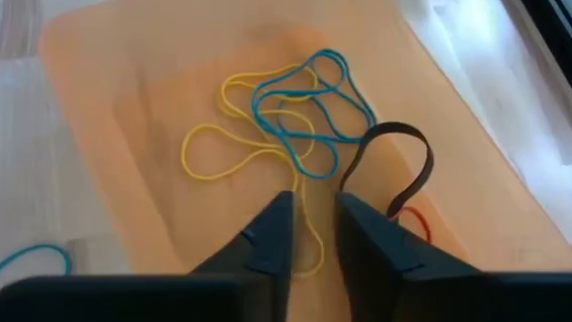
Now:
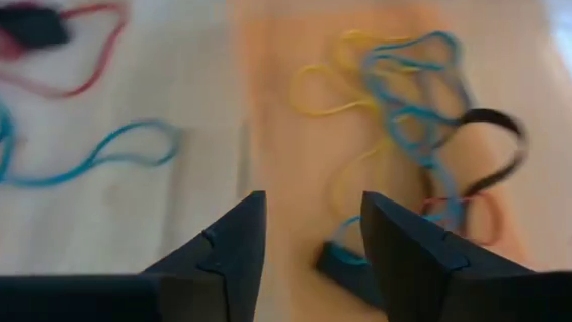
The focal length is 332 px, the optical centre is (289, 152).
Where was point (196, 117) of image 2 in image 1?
[86, 222]
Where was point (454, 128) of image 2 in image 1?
[363, 145]
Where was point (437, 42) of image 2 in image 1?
[324, 60]
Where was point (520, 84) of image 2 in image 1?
[415, 79]
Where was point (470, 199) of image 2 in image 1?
[398, 216]
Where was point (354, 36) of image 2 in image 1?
[238, 80]
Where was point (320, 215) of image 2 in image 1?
hidden
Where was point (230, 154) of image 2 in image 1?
[134, 251]
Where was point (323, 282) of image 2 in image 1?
out of view
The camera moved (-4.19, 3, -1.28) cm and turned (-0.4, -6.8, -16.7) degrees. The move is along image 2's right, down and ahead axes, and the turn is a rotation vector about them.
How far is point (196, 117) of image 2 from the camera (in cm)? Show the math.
Same point in image 1: (86, 222)
Lens distortion: small
Corrected for the turn = (86, 222) rotated by (0.4, 6.8, 16.7) degrees = (126, 163)
Disparity in x = 126 - 196 = -70 px
Pixels from centre = 126 - 289 = -163 px
Depth = (focal length * move right - pixels from centre * move ahead) / disparity = (332 * (-4.19) - (-163) * (-1.28)) / (-70) = (-1391.08 - 208.64) / (-70) = -1599.72 / (-70) = 22.9 cm
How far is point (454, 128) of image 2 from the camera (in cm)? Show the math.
Same point in image 1: (363, 145)
Lens distortion: small
Corrected for the turn = (363, 145) rotated by (0.4, 6.8, 16.7) degrees = (404, 171)
Disparity in x = 404 - 454 = -50 px
Pixels from centre = 404 - 289 = 115 px
Depth = (focal length * move right - pixels from centre * move ahead) / disparity = (332 * (-4.19) - 115 * (-1.28)) / (-50) = (-1391.08 - (-147.2)) / (-50) = -1243.88 / (-50) = 24.9 cm
